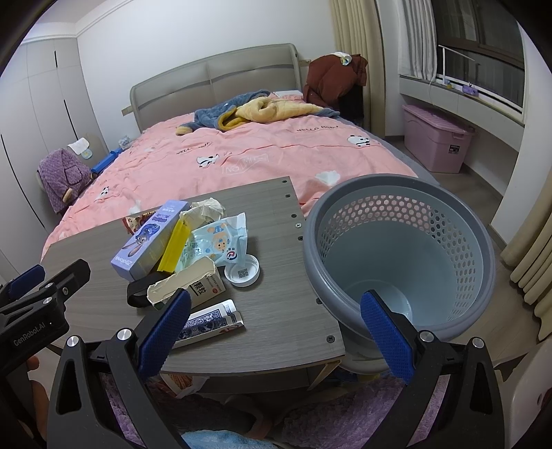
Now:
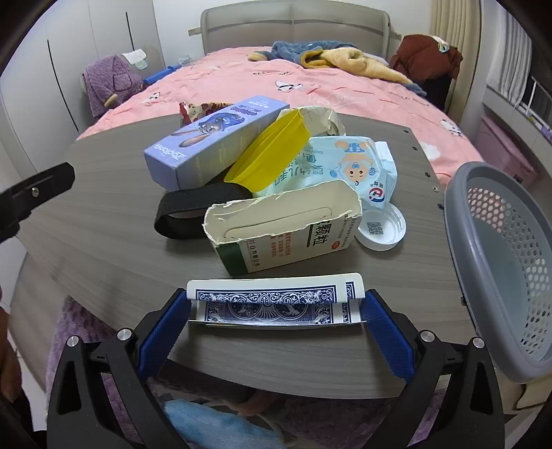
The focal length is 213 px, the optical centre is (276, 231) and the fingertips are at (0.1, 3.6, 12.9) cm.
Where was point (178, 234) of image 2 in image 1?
[141, 304]
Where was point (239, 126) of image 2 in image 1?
[157, 233]
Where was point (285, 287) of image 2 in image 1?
[195, 317]
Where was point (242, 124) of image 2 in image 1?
[159, 231]
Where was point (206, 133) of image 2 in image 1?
[140, 244]
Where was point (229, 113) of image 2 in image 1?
[151, 223]
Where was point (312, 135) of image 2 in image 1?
[194, 229]
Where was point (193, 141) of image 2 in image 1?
[134, 251]
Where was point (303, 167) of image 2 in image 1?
[190, 253]
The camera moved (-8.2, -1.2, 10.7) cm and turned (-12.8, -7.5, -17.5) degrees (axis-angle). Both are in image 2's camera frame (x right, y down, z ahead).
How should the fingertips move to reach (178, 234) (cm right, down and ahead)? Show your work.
In image 1: (141, 304)
Lens distortion: too large to triangulate
Estimated depth ≈ 13.6 cm
Right of the camera ≈ -6.8 cm
Down from the camera ≈ 0.2 cm
From the fingertips = (right, down, depth) − fingertips = (-6.8, 0.2, 13.6) − (0.1, 3.6, 12.9) = (-6.9, -3.4, 0.7) cm
Would the fingertips close on that exact spot? no
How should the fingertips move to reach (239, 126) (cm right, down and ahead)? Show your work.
In image 1: (157, 233)
Lens distortion: too large to triangulate
Estimated depth ≈ 15.5 cm
Right of the camera ≈ -3.0 cm
Down from the camera ≈ -8.5 cm
From the fingertips = (right, down, depth) − fingertips = (-3.0, -8.5, 15.5) − (0.1, 3.6, 12.9) = (-3.1, -12.1, 2.6) cm
Would the fingertips close on that exact spot? no
